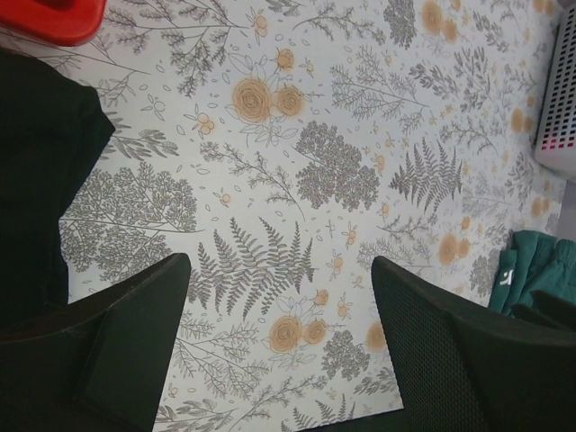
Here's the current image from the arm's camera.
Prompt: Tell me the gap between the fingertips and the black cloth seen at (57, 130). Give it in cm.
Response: approximately 16.1 centimetres

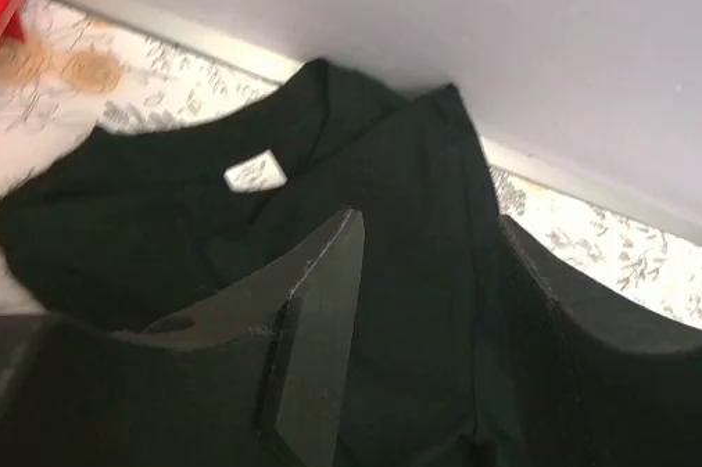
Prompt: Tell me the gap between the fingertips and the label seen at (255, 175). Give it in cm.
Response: approximately 20.7 centimetres

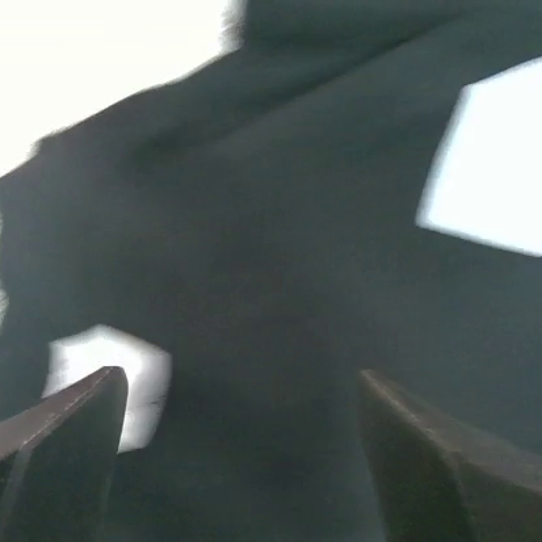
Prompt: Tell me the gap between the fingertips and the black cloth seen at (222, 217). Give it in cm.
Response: approximately 6.7 centimetres

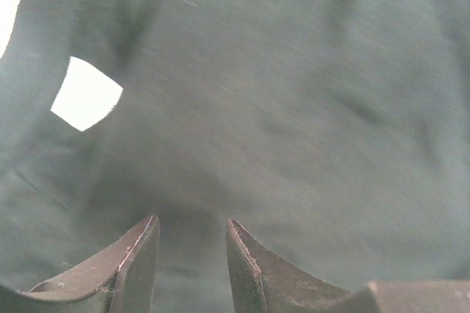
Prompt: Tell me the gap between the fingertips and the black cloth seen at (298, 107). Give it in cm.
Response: approximately 7.3 centimetres

